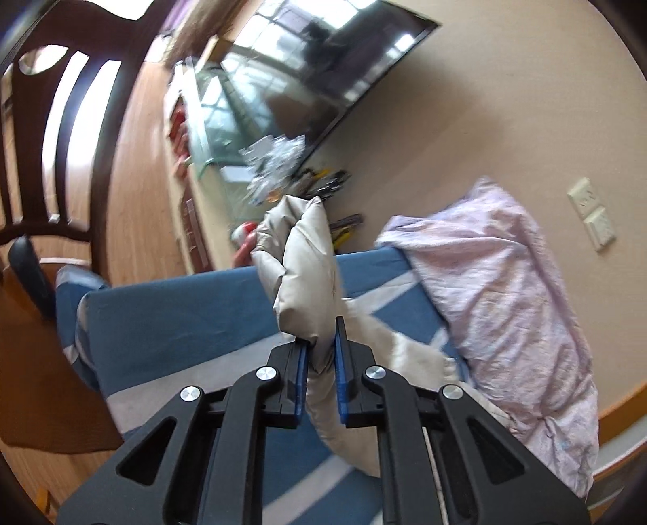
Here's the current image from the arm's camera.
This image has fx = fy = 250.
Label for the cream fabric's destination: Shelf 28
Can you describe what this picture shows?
A black two-fingered gripper holds a piece of cream fabric above a blue and pale striped cloth, with a pinkish-lilac cloth, a wooden chair and a wall-mounted screen nearby.
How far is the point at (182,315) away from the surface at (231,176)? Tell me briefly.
Looks like 63.8 centimetres.
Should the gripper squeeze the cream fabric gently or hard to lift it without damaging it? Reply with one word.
Gently
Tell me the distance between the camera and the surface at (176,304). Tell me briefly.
Roughly 17.7 centimetres from the viewpoint.
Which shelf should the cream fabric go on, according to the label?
Shelf 28
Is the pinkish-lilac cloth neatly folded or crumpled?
The pinkish-lilac cloth is crumpled.
